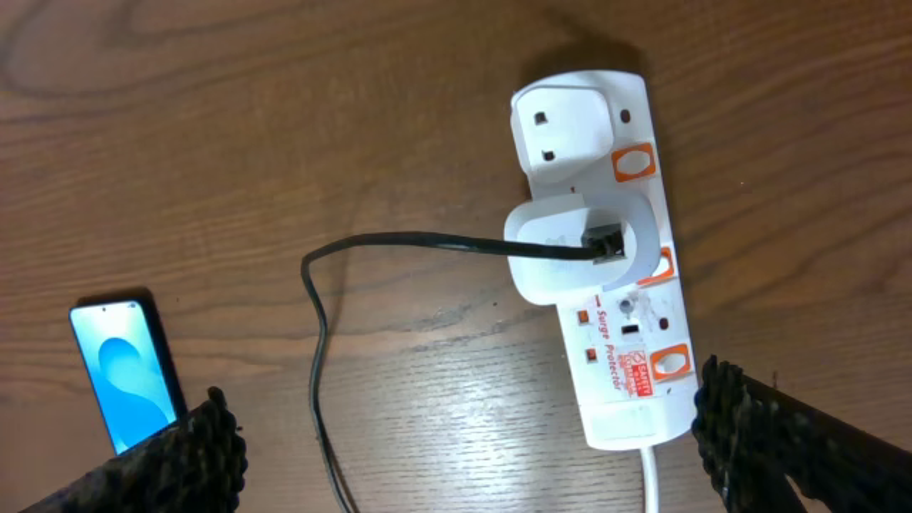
Query: How far ahead along the tool axis is the white adapter at [584, 136] from the TCP?
Result: 6.2 in
Query: hand lined up w/ the white adapter at [584, 136] to within 1 in?
Result: No
Query: In this wrist-cam shot, is the phone at [116, 321] on the left or the right side of the fingers?
Result: Left
Query: How much more forward travel do the fingers need to be level with the phone at [116, 321]?
Result: 8.5 in
